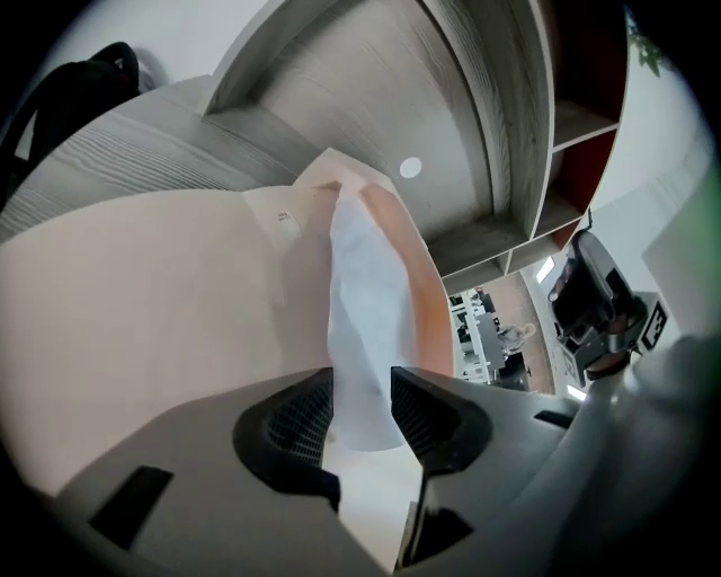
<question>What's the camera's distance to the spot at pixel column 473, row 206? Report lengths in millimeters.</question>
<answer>415 millimeters.</answer>
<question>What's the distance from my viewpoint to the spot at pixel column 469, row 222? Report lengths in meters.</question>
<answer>Maybe 0.476 meters.</answer>
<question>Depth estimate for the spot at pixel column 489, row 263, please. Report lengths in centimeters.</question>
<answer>I'd say 64.2 centimeters.</answer>
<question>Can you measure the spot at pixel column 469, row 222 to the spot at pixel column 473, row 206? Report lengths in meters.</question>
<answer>0.069 meters or so.</answer>
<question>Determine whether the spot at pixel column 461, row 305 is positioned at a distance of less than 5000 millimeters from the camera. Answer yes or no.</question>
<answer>yes</answer>
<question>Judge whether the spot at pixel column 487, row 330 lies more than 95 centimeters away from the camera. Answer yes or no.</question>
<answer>yes</answer>
